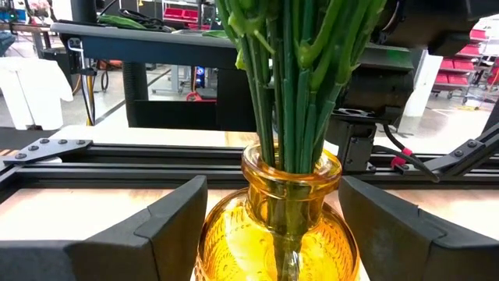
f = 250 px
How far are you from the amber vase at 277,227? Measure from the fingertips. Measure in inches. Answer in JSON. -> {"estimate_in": 1.2}
